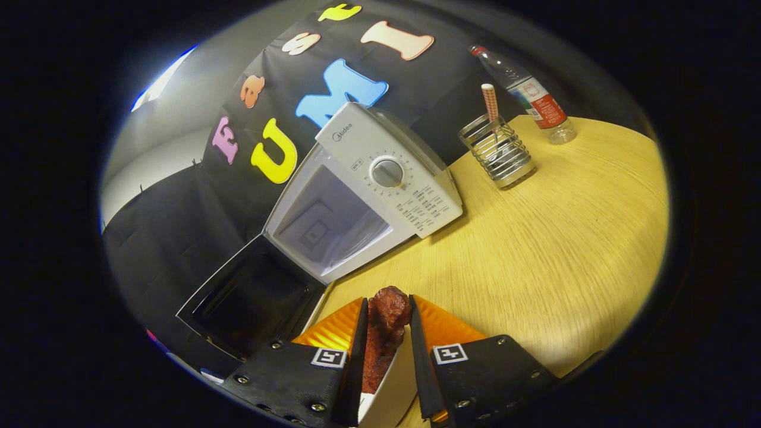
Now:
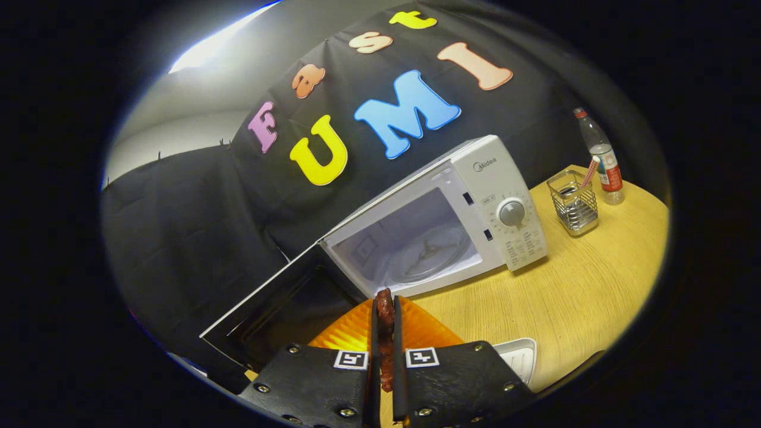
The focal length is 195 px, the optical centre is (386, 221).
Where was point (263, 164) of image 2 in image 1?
[232, 174]
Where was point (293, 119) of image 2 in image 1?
[247, 127]
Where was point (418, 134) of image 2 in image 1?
hidden
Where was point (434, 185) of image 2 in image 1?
[319, 163]
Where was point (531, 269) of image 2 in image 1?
[449, 234]
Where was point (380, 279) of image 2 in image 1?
[327, 260]
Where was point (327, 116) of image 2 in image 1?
[273, 119]
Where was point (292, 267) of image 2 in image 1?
[240, 255]
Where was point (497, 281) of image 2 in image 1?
[416, 250]
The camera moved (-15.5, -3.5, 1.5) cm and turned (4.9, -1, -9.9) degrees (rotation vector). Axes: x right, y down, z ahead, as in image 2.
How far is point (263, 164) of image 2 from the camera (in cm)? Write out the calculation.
Match in image 1: (232, 174)
Lens distortion: too large to triangulate
Depth ≈ 91.6 cm
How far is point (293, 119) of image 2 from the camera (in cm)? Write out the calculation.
Match in image 1: (247, 127)
Lens distortion: too large to triangulate
Depth ≈ 77.5 cm
